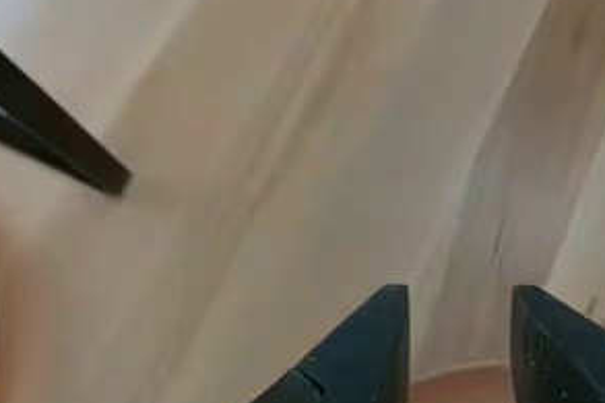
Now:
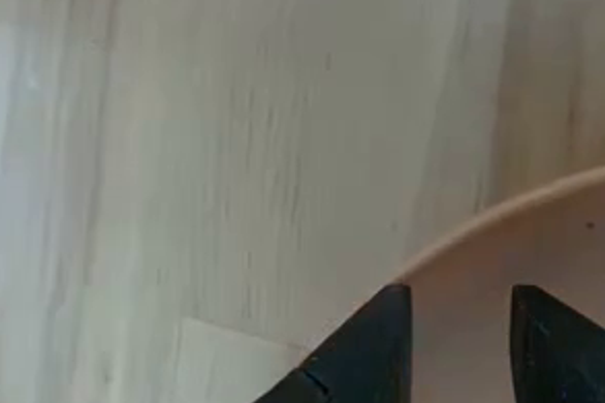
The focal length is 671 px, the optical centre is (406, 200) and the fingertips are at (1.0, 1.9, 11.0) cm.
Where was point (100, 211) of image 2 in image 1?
[192, 342]
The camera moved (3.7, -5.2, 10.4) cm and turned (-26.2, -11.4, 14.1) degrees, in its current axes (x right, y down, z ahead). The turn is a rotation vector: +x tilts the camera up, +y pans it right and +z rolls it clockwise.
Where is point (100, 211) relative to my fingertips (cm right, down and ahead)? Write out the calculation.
Match in image 1: (192, 342)
Lens distortion: small
Without the rotation = (192, 342) rotated by (26.2, 11.4, -14.1) degrees = (335, 63)
Parallax in x = 335 - 100 = 235 px
Pixels from centre = 335 - 406 = -71 px
Depth = (focal length * move right - pixels from centre * move ahead) / parallax = (671 * 3.7 - (-71) * 10.4) / 235 = (2482.7 - (-738.4)) / 235 = 3221.1 / 235 = 13.7 cm
Right of the camera = (x - centre x) * depth / focal length = (100 - 406) * 13.7 / 671 = -6.2 cm
Down from the camera = (y - centre y) * depth / focal length = (211 - 200) * 13.7 / 671 = 0.2 cm
From the fingertips = (right, down, depth) - fingertips = (-6.2, 0.2, 13.7) - (1.0, 1.9, 11.0) = (-7.2, -1.7, 2.7) cm
Between the fingers? no
